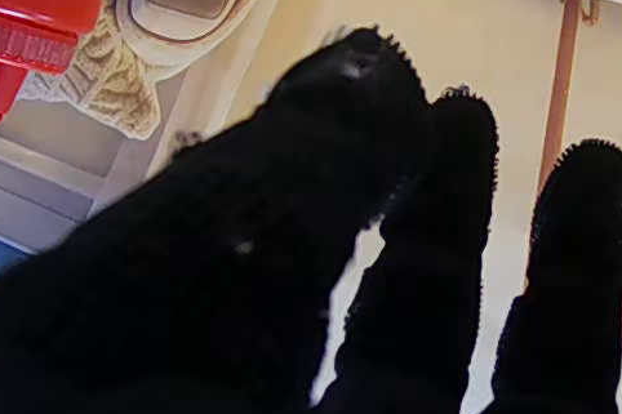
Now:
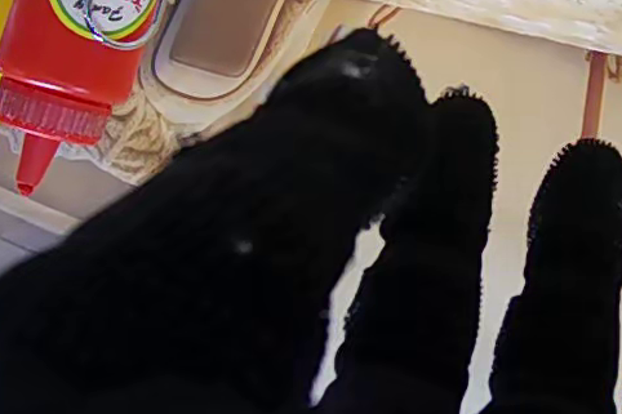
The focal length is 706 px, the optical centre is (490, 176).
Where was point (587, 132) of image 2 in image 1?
[559, 82]
